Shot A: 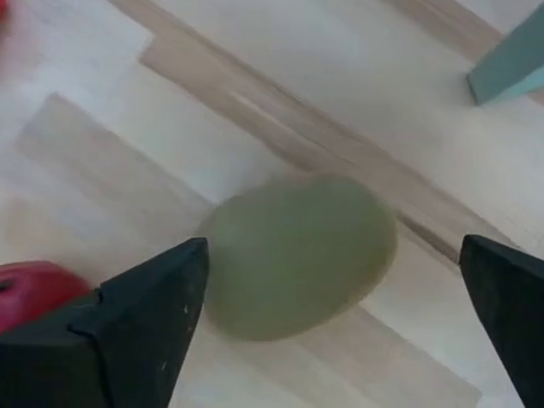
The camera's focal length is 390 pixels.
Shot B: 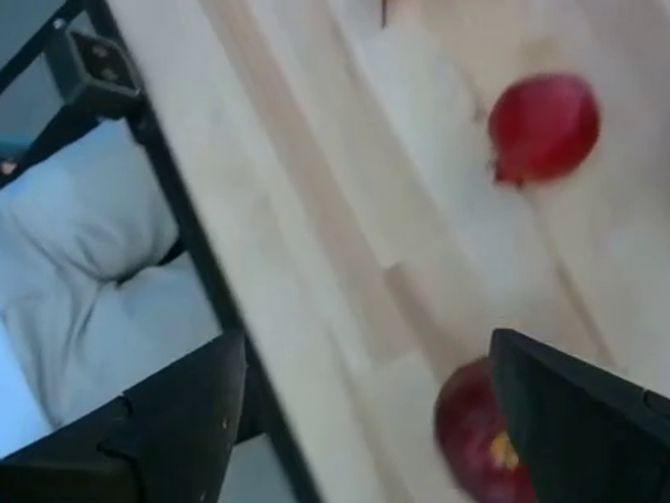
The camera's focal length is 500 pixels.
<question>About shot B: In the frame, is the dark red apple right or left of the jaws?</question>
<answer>right</answer>
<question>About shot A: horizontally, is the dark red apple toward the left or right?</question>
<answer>left</answer>
